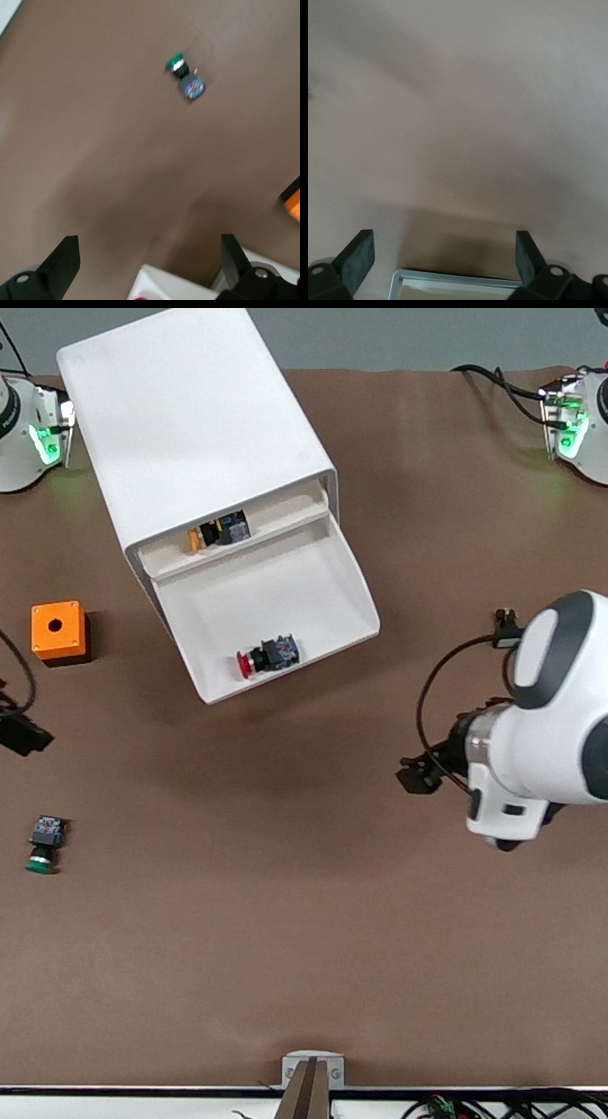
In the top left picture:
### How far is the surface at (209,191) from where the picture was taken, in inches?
The depth is 19 in.

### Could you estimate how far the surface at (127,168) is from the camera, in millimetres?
The camera is 512 mm from the surface at (127,168).

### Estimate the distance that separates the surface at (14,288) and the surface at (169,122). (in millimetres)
My estimate is 396 mm.

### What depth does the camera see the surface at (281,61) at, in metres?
Looks like 0.40 m.

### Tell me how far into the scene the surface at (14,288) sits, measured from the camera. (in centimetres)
10 cm, roughly.

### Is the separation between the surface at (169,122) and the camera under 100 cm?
Yes.

